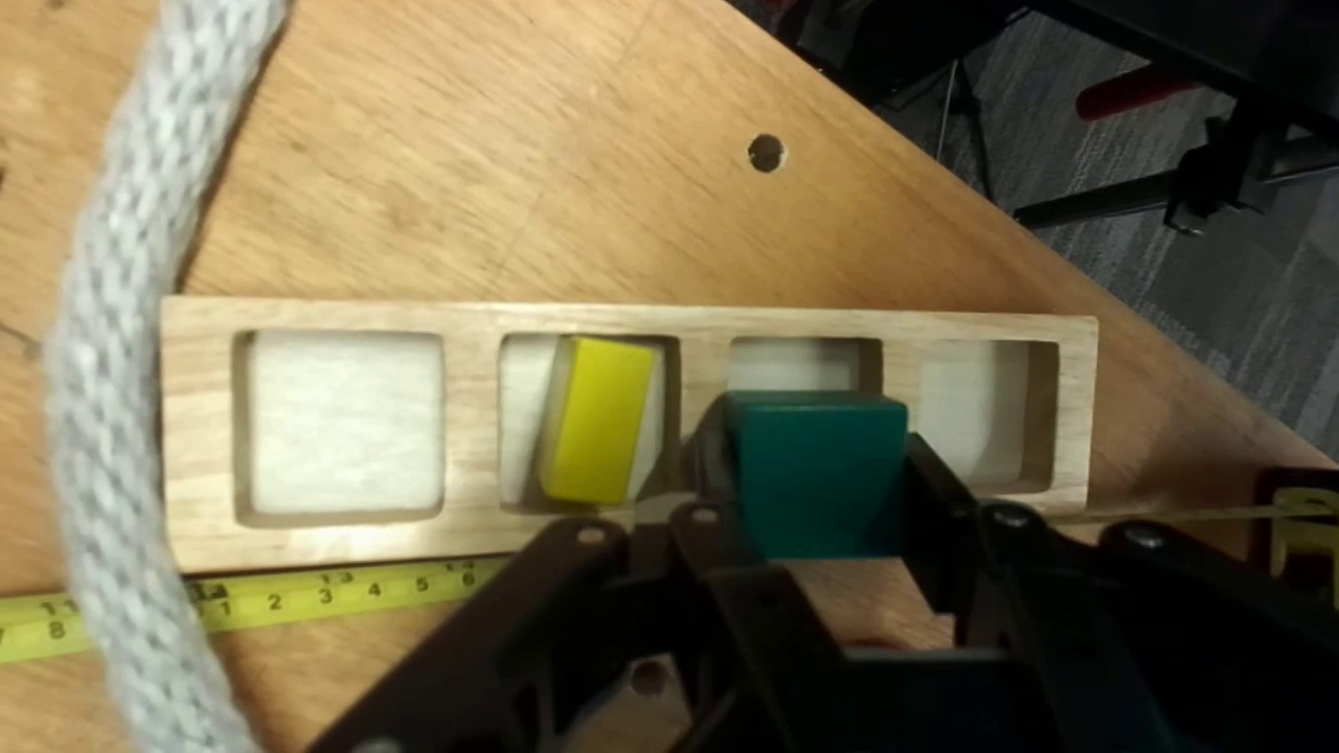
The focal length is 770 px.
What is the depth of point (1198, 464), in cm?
22.8
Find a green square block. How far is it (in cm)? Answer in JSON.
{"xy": [820, 440], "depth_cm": 15.1}
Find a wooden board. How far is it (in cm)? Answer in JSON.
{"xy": [946, 357], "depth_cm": 19.8}
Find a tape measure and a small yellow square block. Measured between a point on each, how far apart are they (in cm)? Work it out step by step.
Tape measure: pixel (239, 602), depth ≈ 15.9 cm
Small yellow square block: pixel (602, 367), depth ≈ 14.8 cm
Offset across the image ≈ 9.0 cm
Depth offset = 15.9 - 14.8 = 1.1 cm
Distance = sqrt(offset across the image^2 + depth offset^2) = sqrt(9.0^2 + 1.1^2) = 9.1 cm
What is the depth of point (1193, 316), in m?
1.339
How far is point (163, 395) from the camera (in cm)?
14.4
